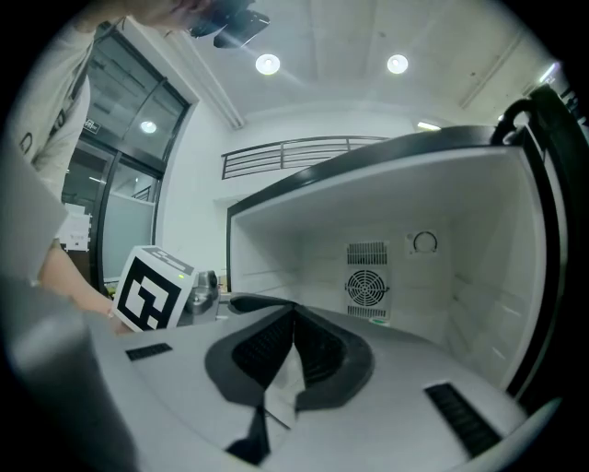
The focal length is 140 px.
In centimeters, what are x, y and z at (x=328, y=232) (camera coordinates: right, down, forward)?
(7.9, -1.3, 34.0)

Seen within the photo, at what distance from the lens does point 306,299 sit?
0.375m

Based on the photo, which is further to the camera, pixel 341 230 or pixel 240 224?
pixel 341 230

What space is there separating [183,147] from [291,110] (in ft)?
9.452

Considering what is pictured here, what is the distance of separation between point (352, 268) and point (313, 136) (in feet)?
11.849

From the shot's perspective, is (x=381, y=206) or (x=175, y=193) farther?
(x=175, y=193)

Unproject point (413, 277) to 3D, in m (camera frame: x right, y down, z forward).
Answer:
(0.224, 0.077, 0.214)

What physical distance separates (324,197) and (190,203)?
307.8 centimetres

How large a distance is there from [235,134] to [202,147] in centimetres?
134.4

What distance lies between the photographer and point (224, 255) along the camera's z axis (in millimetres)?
3313

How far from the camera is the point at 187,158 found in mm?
2085

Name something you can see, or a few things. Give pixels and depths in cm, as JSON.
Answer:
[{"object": "dial", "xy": [424, 242], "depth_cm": 20.5}, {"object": "round fan grille", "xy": [368, 288], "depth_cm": 26.3}]

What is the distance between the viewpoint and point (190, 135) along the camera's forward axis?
2.054 m

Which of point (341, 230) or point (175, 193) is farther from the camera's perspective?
point (175, 193)

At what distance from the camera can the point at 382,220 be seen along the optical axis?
0.240 m

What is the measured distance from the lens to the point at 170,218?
186.7 centimetres

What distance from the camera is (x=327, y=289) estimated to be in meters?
0.335

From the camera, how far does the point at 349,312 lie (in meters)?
0.294
